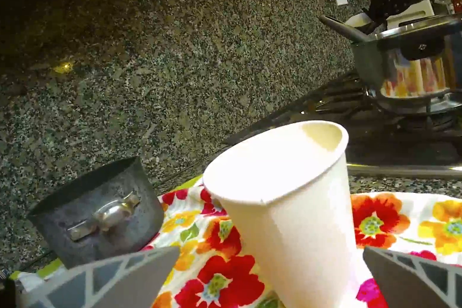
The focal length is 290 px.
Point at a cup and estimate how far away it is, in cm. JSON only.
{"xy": [316, 254], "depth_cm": 14.6}
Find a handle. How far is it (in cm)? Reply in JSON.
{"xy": [116, 211], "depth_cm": 18.7}
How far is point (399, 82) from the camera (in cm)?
34.4
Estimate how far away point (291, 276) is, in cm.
15.7
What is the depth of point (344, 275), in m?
0.17
